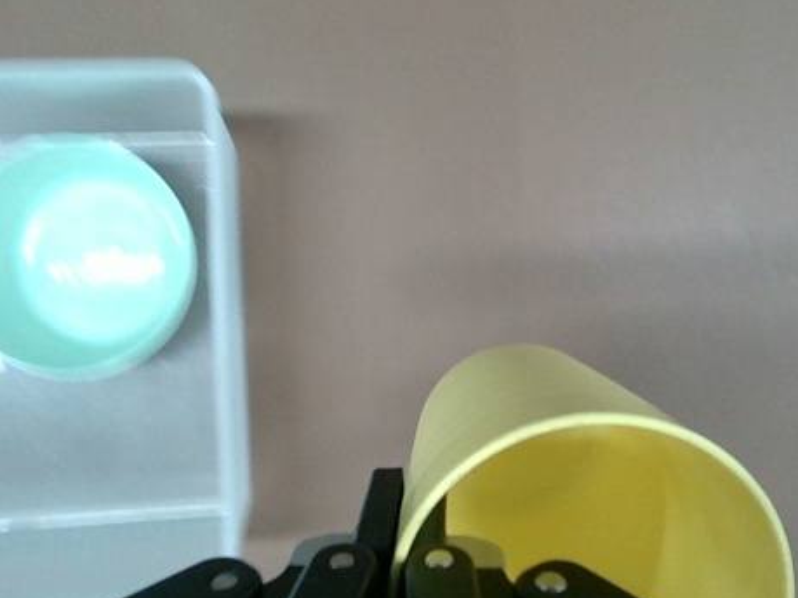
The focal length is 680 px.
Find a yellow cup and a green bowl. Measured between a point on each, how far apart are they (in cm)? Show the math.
Yellow cup: pixel (553, 465), depth ≈ 21.2 cm
Green bowl: pixel (70, 245), depth ≈ 37.0 cm
Difference across the image ≈ 25.4 cm
Depth difference = 37.0 − 21.2 = 15.8 cm
Distance = √(difference across the image² + depth difference²) = √(25.4² + 15.8²) = 29.9 cm
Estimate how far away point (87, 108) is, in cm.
32.4
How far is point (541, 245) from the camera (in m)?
0.402
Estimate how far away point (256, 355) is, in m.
0.381
